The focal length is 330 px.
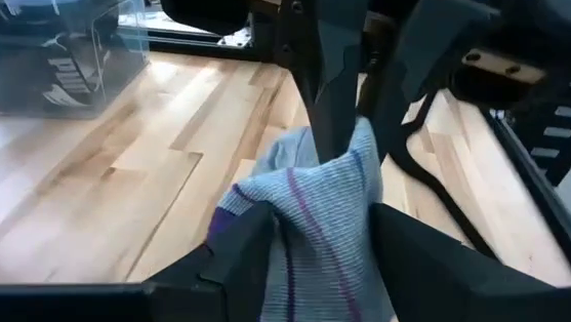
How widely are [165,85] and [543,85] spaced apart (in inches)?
24.28

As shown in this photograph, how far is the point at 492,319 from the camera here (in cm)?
5.2

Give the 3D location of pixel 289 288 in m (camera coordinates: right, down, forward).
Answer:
(0.001, 0.041, 0.106)

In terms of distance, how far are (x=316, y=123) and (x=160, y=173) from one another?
0.36m

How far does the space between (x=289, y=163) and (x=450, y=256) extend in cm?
7.8

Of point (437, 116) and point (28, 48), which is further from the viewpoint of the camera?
point (437, 116)

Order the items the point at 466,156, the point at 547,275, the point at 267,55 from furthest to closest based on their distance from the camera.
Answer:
the point at 267,55, the point at 466,156, the point at 547,275

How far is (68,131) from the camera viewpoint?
497 mm

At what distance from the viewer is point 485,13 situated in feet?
0.42

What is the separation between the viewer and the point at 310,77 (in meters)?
0.12

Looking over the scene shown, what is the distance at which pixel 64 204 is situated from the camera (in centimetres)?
38.3

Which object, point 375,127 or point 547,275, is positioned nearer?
point 375,127

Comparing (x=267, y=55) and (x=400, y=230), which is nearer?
(x=400, y=230)

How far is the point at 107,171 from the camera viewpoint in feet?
1.42

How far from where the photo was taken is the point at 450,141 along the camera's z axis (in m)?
0.57

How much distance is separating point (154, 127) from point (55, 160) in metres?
0.14

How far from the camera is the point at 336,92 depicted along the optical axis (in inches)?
4.56

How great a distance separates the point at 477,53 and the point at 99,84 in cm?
54.1

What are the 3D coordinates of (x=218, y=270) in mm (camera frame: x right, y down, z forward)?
(-13, 21, 64)

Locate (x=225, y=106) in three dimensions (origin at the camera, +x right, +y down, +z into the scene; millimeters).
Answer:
(-108, -98, 595)

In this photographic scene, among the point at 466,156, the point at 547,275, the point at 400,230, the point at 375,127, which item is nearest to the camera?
the point at 400,230

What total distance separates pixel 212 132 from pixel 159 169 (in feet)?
0.36

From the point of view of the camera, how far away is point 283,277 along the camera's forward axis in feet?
0.35
